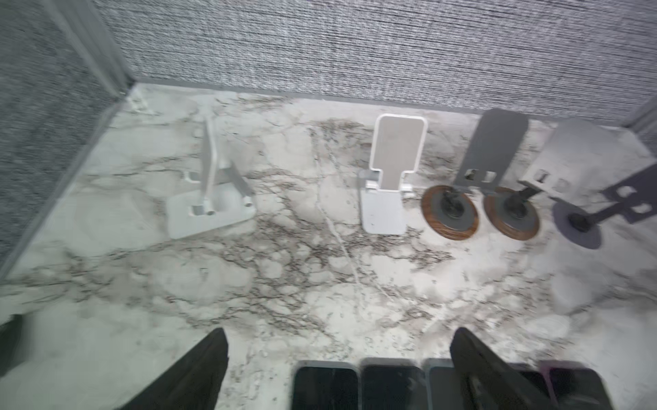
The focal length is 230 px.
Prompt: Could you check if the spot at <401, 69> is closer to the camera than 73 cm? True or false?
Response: True.

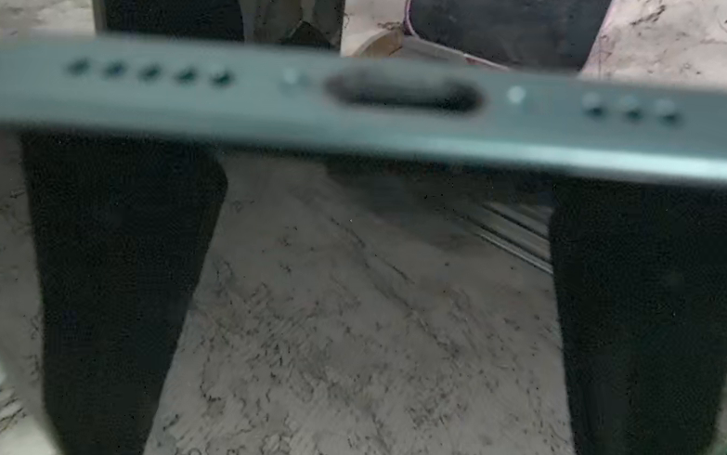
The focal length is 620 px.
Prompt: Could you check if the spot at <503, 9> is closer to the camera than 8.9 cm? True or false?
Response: False.

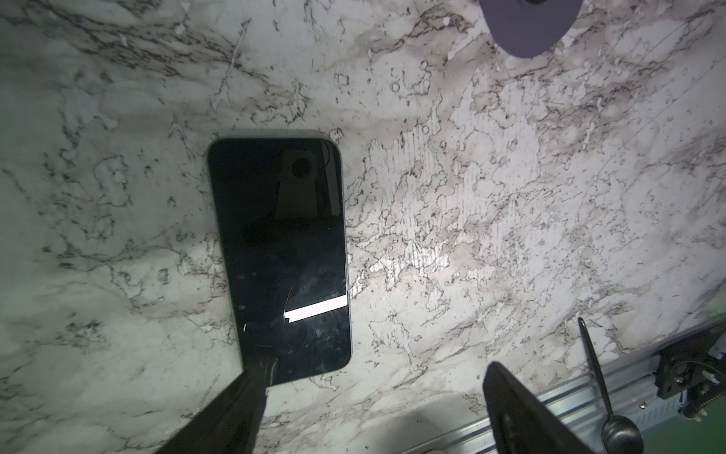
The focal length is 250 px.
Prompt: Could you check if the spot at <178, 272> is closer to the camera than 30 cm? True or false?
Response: True.

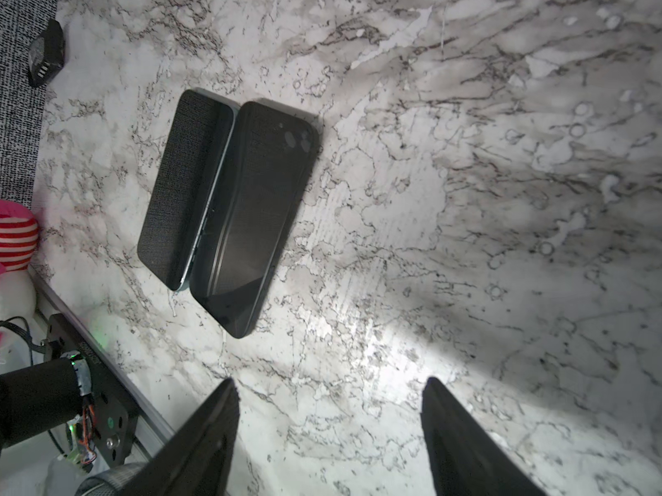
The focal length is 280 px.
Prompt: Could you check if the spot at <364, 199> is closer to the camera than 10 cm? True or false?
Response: False.

